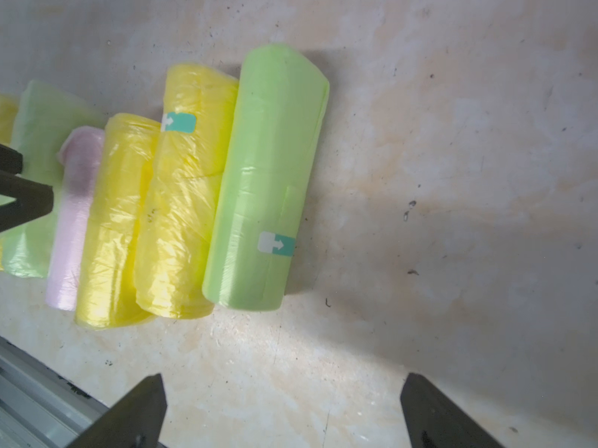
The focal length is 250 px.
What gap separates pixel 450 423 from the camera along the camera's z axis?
0.068 meters

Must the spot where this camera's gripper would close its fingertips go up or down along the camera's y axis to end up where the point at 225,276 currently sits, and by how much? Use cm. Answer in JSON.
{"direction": "up", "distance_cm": 3.1}

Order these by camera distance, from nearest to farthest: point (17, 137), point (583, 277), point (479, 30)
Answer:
point (583, 277) < point (479, 30) < point (17, 137)

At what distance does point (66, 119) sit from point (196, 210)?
0.470 ft

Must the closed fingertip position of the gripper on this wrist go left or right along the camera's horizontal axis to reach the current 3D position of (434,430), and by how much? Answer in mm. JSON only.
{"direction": "right", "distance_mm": 44}

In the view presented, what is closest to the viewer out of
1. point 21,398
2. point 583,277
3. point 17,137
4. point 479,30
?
point 583,277

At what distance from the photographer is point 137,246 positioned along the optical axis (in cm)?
14.8

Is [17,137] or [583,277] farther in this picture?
[17,137]

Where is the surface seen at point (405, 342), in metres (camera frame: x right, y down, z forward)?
(0.059, 0.062, 0.142)

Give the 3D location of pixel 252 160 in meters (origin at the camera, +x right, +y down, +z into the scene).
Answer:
(-0.023, -0.029, 0.126)

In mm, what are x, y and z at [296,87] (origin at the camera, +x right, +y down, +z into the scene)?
(-2, -62, 127)

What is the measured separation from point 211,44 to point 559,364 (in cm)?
27.9

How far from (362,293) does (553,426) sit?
0.335 feet

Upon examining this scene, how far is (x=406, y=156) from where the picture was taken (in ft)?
0.490

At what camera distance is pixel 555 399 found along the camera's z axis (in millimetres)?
122

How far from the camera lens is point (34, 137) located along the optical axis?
0.564 ft

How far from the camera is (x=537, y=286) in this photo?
0.419ft

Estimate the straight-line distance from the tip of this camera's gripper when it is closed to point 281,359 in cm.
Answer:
7.5

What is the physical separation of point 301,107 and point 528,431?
186 mm

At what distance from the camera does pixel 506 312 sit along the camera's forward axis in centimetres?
13.0

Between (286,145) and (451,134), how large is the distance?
9.1 cm

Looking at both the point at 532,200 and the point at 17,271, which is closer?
the point at 532,200

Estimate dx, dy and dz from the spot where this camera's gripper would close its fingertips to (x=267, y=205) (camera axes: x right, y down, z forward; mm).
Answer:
(-12, -64, 32)

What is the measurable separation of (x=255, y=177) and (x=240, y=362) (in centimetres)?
12.1

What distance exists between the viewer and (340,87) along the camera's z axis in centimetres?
16.4

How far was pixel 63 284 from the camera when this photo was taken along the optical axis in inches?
6.73

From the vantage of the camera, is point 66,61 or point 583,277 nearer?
point 583,277
